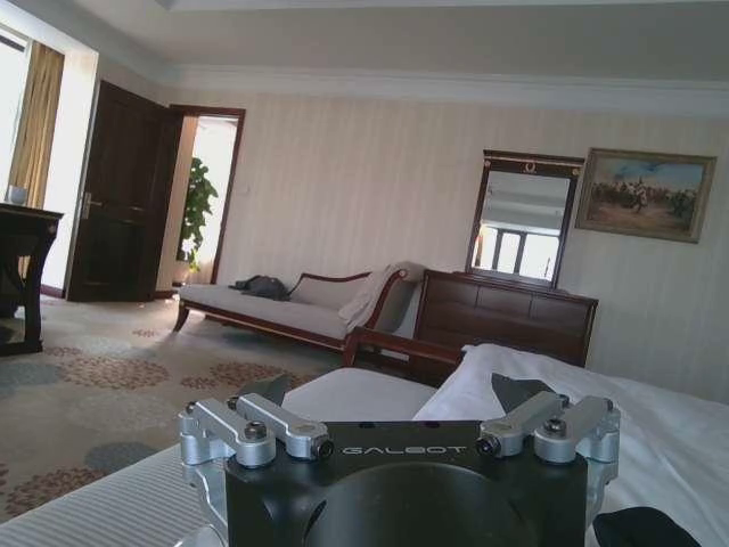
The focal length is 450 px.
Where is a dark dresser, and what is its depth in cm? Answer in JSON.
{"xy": [467, 308], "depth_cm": 318.8}
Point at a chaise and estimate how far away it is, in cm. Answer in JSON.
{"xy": [322, 313], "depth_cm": 337.7}
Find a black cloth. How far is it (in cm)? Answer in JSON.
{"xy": [262, 285], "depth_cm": 385.8}
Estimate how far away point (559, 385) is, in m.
1.146
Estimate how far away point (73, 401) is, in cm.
201.4
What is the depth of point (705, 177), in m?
3.137
